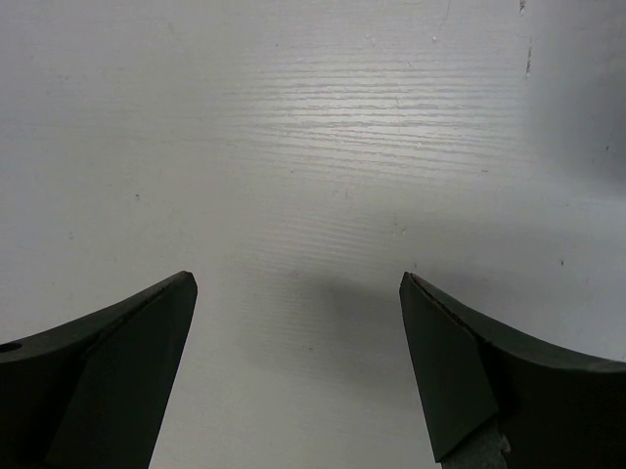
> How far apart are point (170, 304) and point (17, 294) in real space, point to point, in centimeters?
27.9 cm.
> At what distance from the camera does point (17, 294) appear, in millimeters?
317 mm.
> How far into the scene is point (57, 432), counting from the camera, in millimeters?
70 mm.
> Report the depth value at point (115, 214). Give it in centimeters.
28.1 cm.
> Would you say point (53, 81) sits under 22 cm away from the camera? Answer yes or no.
No.
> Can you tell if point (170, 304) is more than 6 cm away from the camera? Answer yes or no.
Yes.
